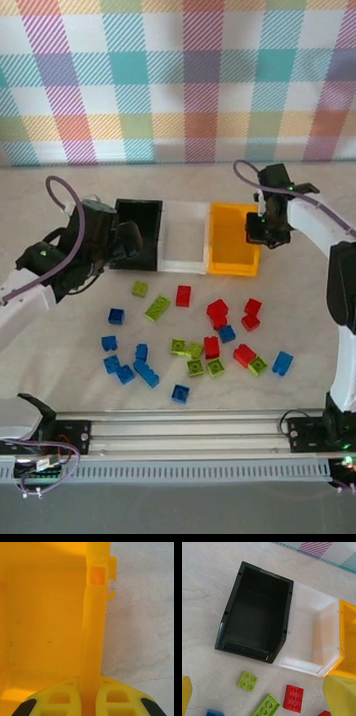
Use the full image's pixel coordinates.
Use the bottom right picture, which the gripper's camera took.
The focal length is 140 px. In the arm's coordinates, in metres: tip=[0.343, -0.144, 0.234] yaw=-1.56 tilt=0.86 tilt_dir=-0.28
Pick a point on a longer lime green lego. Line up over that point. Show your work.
Longer lime green lego: at (266, 707)
Going straight down, the gripper lands at: (223, 683)
Offset right in the picture ≈ 0.088 m
Offset up in the picture ≈ -0.045 m
Picture right, in the arm's axes = (cos(yaw), sin(yaw)) = (cos(-1.56), sin(-1.56)) = (0.011, -1.000)
Picture up, in the arm's axes = (-sin(yaw), cos(yaw)) = (1.000, 0.011)
Move = offset right × picture right + offset up × picture up = 0.088 × (0.011, -1.000) + (-0.045) × (1.000, 0.011) = (-0.044, -0.088) m
Goal = tip + move = (0.343, -0.144) + (-0.044, -0.088) = (0.299, -0.232) m
Distance to move = √((-0.044)² + (-0.088)²) = 0.098 m
Lined up before moving (within 0.02 m)? 0.098 ≥ 0.02, so no
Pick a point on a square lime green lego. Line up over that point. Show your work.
Square lime green lego: at (248, 681)
Going straight down, the gripper lands at: (223, 683)
Offset right in the picture ≈ 0.046 m
Offset up in the picture ≈ 0.005 m
Picture right, in the arm's axes = (cos(yaw), sin(yaw)) = (cos(-1.56), sin(-1.56)) = (0.011, -1.000)
Picture up, in the arm's axes = (-sin(yaw), cos(yaw)) = (1.000, 0.011)
Move = offset right × picture right + offset up × picture up = 0.046 × (0.011, -1.000) + 0.005 × (1.000, 0.011) = (0.006, -0.046) m
Goal = tip + move = (0.343, -0.144) + (0.006, -0.046) = (0.349, -0.190) m
Distance to move = √(0.006² + (-0.046)²) = 0.046 m
Lined up before moving (within 0.02 m)? 0.046 ≥ 0.02, so no
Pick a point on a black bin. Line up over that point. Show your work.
Black bin: at (256, 614)
Going straight down, the gripper lands at: (223, 683)
Offset right in the picture ≈ 0.068 m
Offset up in the picture ≈ 0.155 m
Picture right, in the arm's axes = (cos(yaw), sin(yaw)) = (cos(-1.56), sin(-1.56)) = (0.011, -1.000)
Picture up, in the arm's axes = (-sin(yaw), cos(yaw)) = (1.000, 0.011)
Move = offset right × picture right + offset up × picture up = 0.068 × (0.011, -1.000) + 0.155 × (1.000, 0.011) = (0.156, -0.066) m
Goal = tip + move = (0.343, -0.144) + (0.156, -0.066) = (0.499, -0.210) m
Distance to move = √(0.156² + (-0.066)²) = 0.169 m
Lined up before moving (within 0.02 m)? 0.169 ≥ 0.02, so no
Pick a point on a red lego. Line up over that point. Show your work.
Red lego: at (294, 698)
Going straight down, the gripper lands at: (223, 683)
Offset right in the picture ≈ 0.144 m
Offset up in the picture ≈ -0.031 m
Picture right, in the arm's axes = (cos(yaw), sin(yaw)) = (cos(-1.56), sin(-1.56)) = (0.011, -1.000)
Picture up, in the arm's axes = (-sin(yaw), cos(yaw)) = (1.000, 0.011)
Move = offset right × picture right + offset up × picture up = 0.144 × (0.011, -1.000) + (-0.031) × (1.000, 0.011) = (-0.029, -0.144) m
Goal = tip + move = (0.343, -0.144) + (-0.029, -0.144) = (0.314, -0.288) m
Distance to move = √((-0.029)² + (-0.144)²) = 0.147 m
Lined up before moving (within 0.02 m)? 0.147 ≥ 0.02, so no
